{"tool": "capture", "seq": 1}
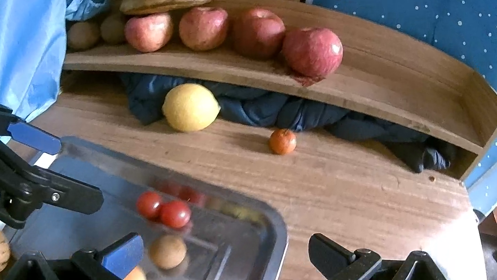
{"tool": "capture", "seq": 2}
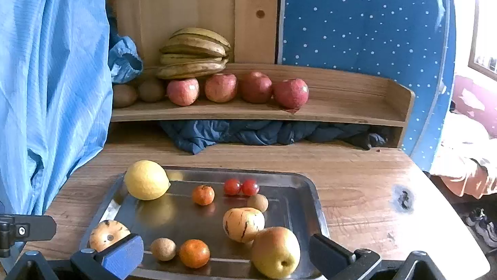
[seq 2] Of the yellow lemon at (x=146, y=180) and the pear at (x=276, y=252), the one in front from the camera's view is the pear.
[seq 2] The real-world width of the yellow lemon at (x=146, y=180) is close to 61 millimetres.
